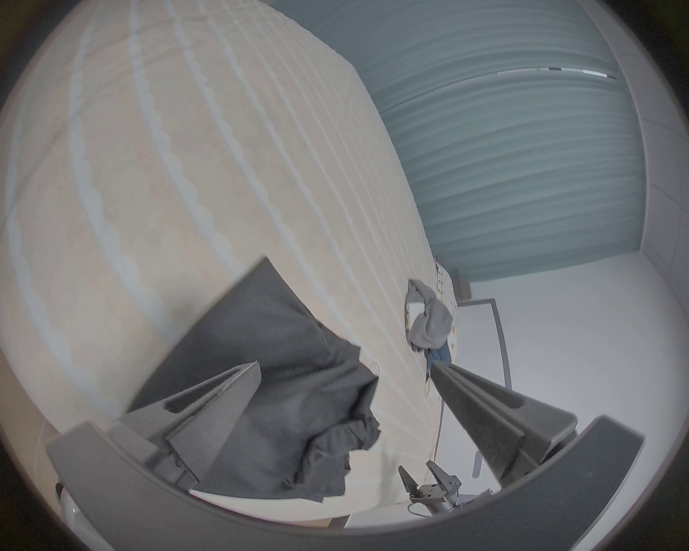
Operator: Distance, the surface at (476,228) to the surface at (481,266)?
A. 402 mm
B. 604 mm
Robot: A
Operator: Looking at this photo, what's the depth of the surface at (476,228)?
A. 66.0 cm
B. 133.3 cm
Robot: B
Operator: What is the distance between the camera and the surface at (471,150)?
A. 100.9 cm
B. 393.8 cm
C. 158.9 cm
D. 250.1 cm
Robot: A
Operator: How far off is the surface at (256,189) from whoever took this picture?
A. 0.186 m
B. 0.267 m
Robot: A
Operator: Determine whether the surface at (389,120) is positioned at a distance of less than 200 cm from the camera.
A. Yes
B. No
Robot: A
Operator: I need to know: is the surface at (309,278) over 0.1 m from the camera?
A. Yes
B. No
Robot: A
